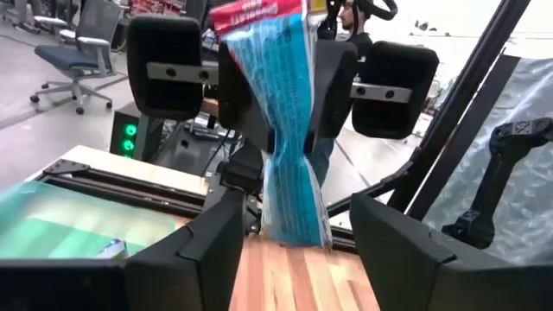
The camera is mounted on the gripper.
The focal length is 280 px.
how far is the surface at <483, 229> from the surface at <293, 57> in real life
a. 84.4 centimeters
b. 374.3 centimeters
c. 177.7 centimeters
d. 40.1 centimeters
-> a
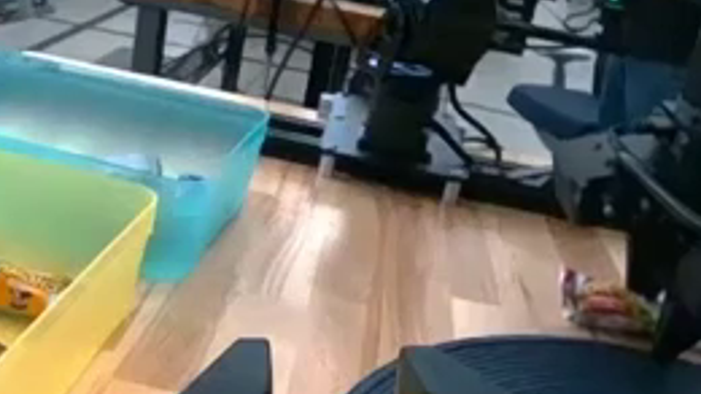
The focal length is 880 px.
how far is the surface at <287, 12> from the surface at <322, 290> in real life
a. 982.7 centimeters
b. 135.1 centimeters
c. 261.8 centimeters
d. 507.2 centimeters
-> b
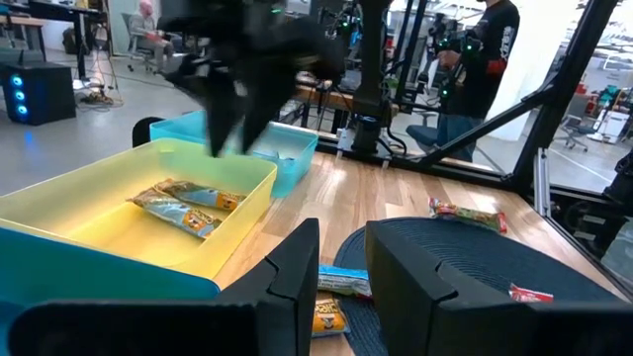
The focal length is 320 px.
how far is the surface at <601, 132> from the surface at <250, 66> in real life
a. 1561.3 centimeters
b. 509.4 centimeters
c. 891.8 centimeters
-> b
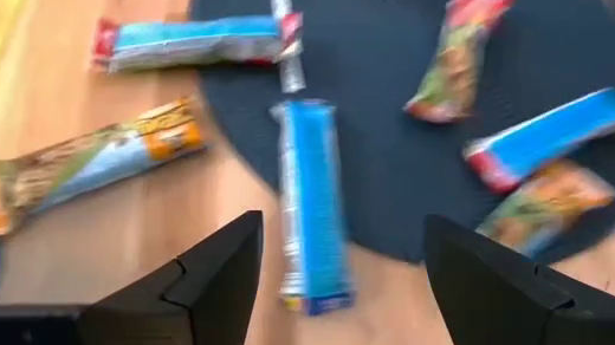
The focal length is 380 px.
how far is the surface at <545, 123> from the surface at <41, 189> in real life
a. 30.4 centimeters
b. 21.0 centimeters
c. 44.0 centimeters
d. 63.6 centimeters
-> a
